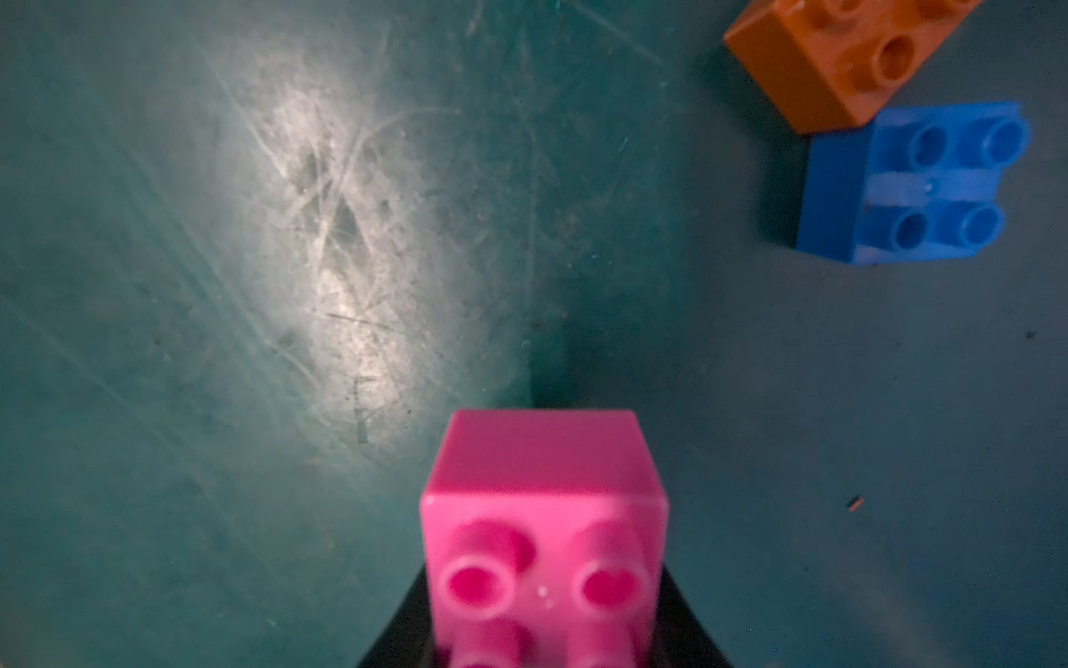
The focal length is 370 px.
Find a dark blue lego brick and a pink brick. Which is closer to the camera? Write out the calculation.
Dark blue lego brick: at (903, 177), depth ≈ 8.6 cm
Pink brick: at (543, 509), depth ≈ 6.1 cm
Compare the depths: 6.1 < 8.6
Answer: pink brick
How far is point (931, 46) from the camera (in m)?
0.077
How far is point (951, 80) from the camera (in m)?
0.096
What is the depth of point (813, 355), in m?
0.116
